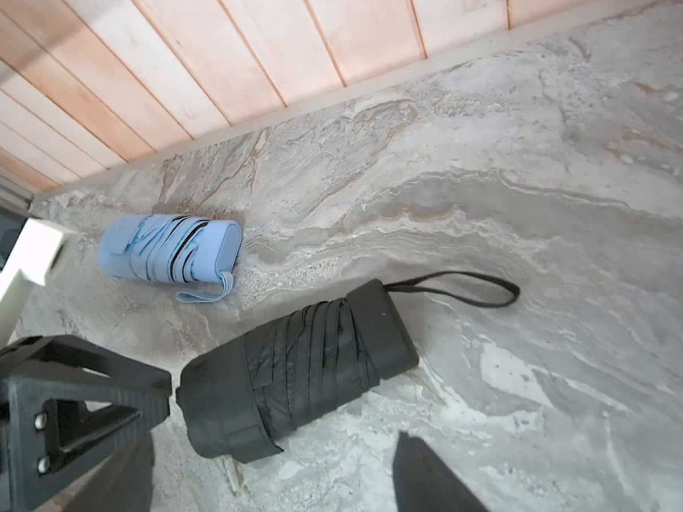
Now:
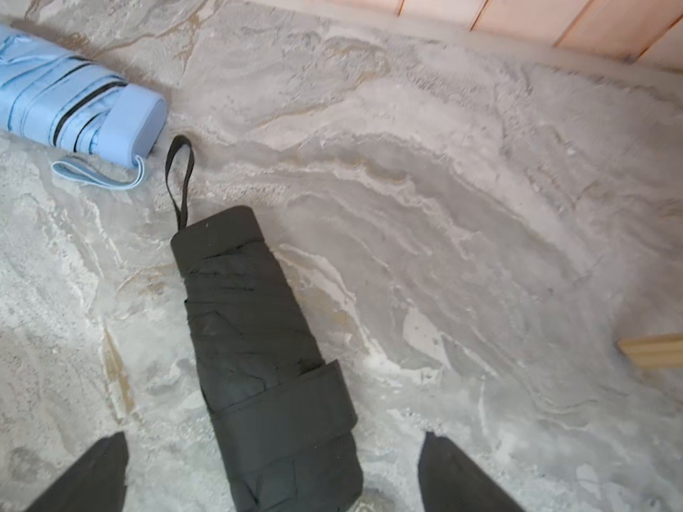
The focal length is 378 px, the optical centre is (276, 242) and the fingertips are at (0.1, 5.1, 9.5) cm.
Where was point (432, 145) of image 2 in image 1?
[475, 165]
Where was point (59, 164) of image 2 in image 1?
[181, 294]
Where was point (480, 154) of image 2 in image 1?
[537, 152]
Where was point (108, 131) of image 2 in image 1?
[199, 261]
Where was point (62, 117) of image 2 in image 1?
[172, 261]
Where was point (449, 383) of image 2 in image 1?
[556, 427]
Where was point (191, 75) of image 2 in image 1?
[256, 194]
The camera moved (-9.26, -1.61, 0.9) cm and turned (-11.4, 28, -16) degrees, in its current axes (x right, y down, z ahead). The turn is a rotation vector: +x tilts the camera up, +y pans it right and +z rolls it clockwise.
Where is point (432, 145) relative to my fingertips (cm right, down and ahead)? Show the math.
In image 1: (475, 165)
Lens distortion: small
With the camera's turn undone = (475, 165) rotated by (11.4, -28, 16) degrees = (302, 128)
Shift in x = 302 - 432 = -130 px
Pixels from centre = 302 - 276 = 26 px
Depth = (focal length * move right - pixels from centre * move ahead) / shift = (378 * (-9.26) - 26 * 0.9) / (-130) = (-3500.28 - 23.4) / (-130) = -3523.68 / (-130) = 27.1 cm
Right of the camera ≈ 11.2 cm
Down from the camera ≈ -6.5 cm
From the fingertips = (right, down, depth) - fingertips = (11.2, -6.5, 27.1) - (0.1, 5.1, 9.5) = (11.1, -11.6, 17.6) cm
Is that point where the fingertips would close? no
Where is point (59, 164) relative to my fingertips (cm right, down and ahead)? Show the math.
In image 1: (181, 294)
Lens distortion: small
With the camera's turn undone = (181, 294) rotated by (11.4, -28, 16) degrees = (-67, 153)
Shift in x = -67 - 59 = -126 px
Pixels from centre = -67 - 276 = -343 px
Depth = (focal length * move right - pixels from centre * move ahead) / shift = (378 * (-9.26) - (-343) * 0.9) / (-126) = (-3500.28 - (-308.7)) / (-126) = -3191.58 / (-126) = 25.3 cm
Right of the camera ≈ -14.5 cm
Down from the camera ≈ -4.8 cm
From the fingertips = (right, down, depth) - fingertips = (-14.5, -4.8, 25.3) - (0.1, 5.1, 9.5) = (-14.6, -9.9, 15.8) cm
Is that point where the fingertips would close? no
